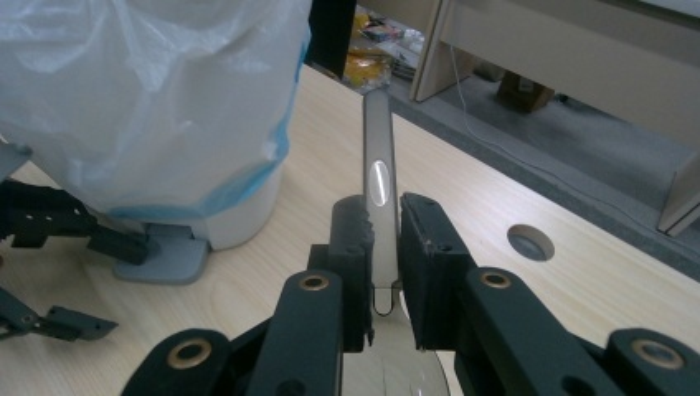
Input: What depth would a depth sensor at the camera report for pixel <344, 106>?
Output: 51.6 cm
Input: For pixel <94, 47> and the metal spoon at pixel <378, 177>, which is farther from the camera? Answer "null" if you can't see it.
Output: pixel <94, 47>
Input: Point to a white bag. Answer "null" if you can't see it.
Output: <157, 89>
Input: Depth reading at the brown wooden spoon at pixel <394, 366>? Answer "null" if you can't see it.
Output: null
